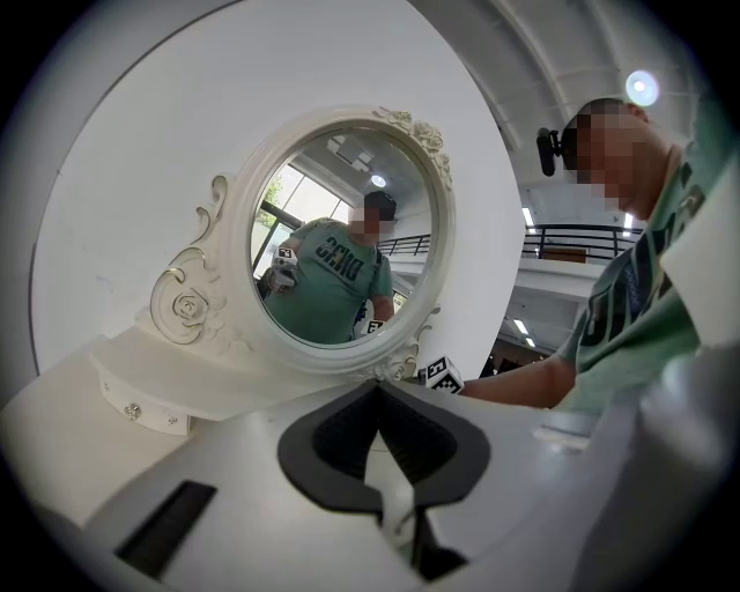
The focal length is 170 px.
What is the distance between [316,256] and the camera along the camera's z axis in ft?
1.177

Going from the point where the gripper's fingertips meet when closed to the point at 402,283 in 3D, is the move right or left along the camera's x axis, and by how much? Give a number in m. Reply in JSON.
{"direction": "right", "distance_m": 0.078}

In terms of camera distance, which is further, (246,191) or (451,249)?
(451,249)

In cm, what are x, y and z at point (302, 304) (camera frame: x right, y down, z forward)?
(-15.2, 2.2, 36.2)

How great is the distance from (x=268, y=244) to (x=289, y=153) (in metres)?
0.183

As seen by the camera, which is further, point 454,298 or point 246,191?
point 454,298

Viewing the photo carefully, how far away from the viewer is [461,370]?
0.734 meters

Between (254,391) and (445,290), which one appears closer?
(254,391)

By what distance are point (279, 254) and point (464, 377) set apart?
3.050 ft

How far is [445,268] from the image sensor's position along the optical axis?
1.647 feet

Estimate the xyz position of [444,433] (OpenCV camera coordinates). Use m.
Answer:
(0.028, 0.054, 0.054)

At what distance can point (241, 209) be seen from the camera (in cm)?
23.8

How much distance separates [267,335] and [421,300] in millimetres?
393

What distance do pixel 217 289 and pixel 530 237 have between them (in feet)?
13.823

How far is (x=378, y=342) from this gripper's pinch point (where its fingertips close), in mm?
340

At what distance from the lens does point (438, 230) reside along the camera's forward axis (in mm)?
502

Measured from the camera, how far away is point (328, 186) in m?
0.343

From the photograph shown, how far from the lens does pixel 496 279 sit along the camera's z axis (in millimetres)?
766

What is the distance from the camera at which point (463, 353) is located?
696 mm

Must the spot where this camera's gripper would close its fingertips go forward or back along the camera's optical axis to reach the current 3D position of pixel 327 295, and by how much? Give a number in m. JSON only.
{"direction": "forward", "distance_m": 0.277}

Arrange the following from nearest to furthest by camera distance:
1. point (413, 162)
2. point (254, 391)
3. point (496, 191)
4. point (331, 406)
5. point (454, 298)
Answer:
point (331, 406) < point (254, 391) < point (413, 162) < point (454, 298) < point (496, 191)

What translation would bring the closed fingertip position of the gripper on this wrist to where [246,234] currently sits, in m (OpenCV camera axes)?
(-0.225, -0.158, 0.145)

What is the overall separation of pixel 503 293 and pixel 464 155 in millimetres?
746

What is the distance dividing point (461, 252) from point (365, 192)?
37.4cm

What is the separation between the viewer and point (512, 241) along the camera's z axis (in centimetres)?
85.3

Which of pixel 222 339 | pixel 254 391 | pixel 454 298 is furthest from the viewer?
pixel 454 298

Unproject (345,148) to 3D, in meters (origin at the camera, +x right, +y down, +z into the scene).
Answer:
(-0.064, -0.340, 0.334)
